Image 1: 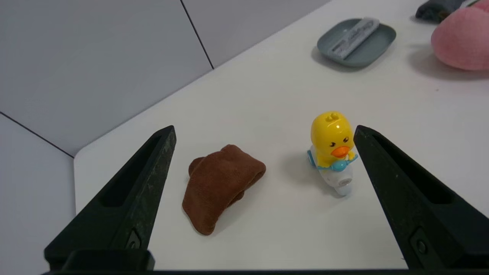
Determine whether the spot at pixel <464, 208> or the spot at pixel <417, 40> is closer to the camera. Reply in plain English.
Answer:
The spot at pixel <464, 208> and the spot at pixel <417, 40> differ in depth, and the closer of them is the spot at pixel <464, 208>.
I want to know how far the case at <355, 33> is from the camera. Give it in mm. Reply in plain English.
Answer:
The camera depth at the case at <355, 33> is 498 mm.
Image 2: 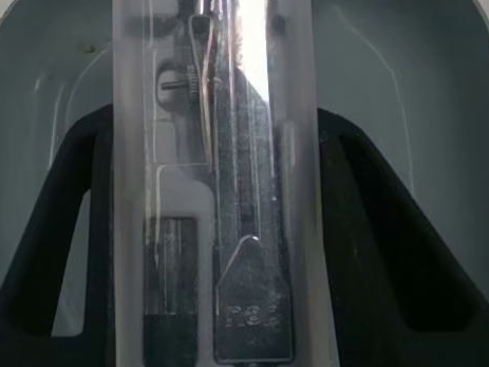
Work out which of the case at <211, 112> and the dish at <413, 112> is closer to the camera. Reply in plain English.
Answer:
Between the case at <211, 112> and the dish at <413, 112>, the one more in the foreground is the case.
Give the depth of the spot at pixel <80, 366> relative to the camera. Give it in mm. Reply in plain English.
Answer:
The distance from the camera to the spot at pixel <80, 366> is 77 mm.
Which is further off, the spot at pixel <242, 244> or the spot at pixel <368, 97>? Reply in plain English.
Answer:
Between the spot at pixel <242, 244> and the spot at pixel <368, 97>, the object deeper in the scene is the spot at pixel <368, 97>.
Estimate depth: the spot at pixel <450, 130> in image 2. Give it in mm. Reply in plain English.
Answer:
Seen from the camera, the spot at pixel <450, 130> in image 2 lies at a depth of 193 mm.
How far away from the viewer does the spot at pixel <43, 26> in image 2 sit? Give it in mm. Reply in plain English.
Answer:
The depth of the spot at pixel <43, 26> in image 2 is 204 mm.
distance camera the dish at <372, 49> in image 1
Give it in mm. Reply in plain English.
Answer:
The dish at <372, 49> in image 1 has a depth from the camera of 493 mm.
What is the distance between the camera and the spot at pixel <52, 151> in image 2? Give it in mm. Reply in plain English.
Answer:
From the lens, the spot at pixel <52, 151> in image 2 is about 197 mm away.
